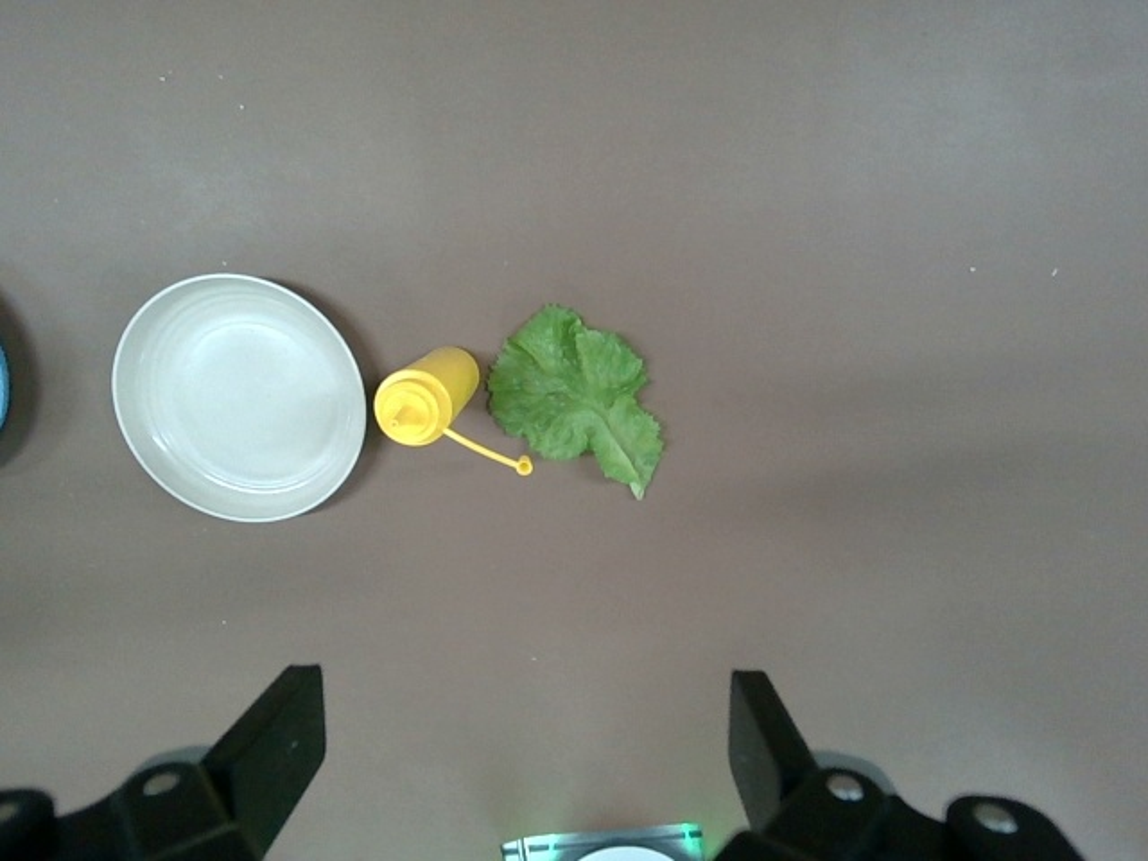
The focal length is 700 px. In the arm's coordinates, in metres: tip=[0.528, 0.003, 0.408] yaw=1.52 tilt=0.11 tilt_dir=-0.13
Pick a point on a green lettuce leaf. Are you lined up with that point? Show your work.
Green lettuce leaf: at (564, 381)
Where the gripper would land: (564, 398)
Error right in the picture ≈ 0.000 m
Error up in the picture ≈ 0.014 m
Picture right, in the arm's axes = (cos(yaw), sin(yaw)) = (cos(1.52), sin(1.52)) = (0.051, 0.999)
Picture up, in the arm's axes = (-sin(yaw), cos(yaw)) = (-0.999, 0.051)
Move = error right · picture right + error up · picture up = 0.000 · (0.051, 0.999) + 0.014 · (-0.999, 0.051) = (-0.014, 0.001) m
Goal = tip + move = (0.528, 0.003) + (-0.014, 0.001) = (0.514, 0.004) m
Distance to move = √((-0.014)² + 0.001²) = 0.014 m
Lined up (within 0.02 m)? 0.014 < 0.02, so yes
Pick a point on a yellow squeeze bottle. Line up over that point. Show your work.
Yellow squeeze bottle: at (424, 395)
Where the gripper would land: (564, 398)
Error right in the picture ≈ -0.079 m
Error up in the picture ≈ 0.026 m
Picture right, in the arm's axes = (cos(yaw), sin(yaw)) = (cos(1.52), sin(1.52)) = (0.051, 0.999)
Picture up, in the arm's axes = (-sin(yaw), cos(yaw)) = (-0.999, 0.051)
Move = error right · picture right + error up · picture up = -0.079 · (0.051, 0.999) + 0.026 · (-0.999, 0.051) = (-0.030, -0.078) m
Goal = tip + move = (0.528, 0.003) + (-0.030, -0.078) = (0.498, -0.075) m
Distance to move = √((-0.030)² + (-0.078)²) = 0.084 m
Lined up to begin with (within 0.02 m)? 0.084 ≥ 0.02, so no
